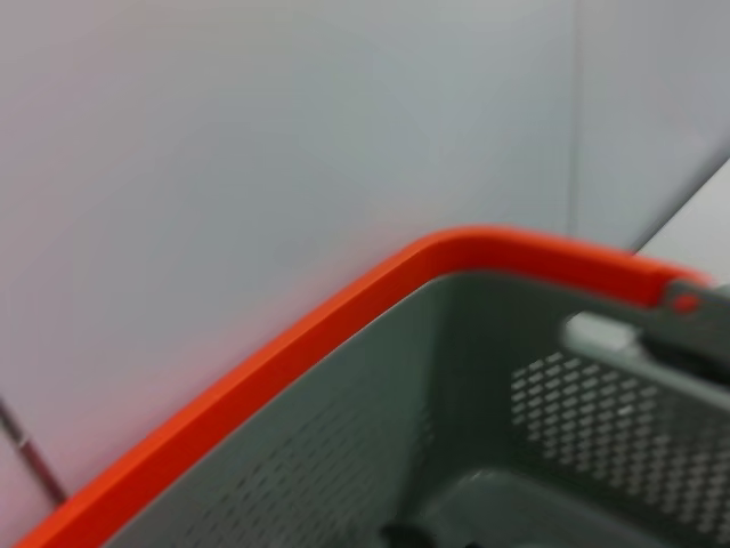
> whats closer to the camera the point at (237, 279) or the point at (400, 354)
the point at (237, 279)
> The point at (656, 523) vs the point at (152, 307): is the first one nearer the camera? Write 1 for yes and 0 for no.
0
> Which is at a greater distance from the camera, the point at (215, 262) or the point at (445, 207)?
the point at (445, 207)
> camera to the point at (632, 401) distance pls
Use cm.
roughly 35.9 cm
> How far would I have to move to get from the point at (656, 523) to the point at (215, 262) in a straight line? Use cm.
roughly 28.6 cm
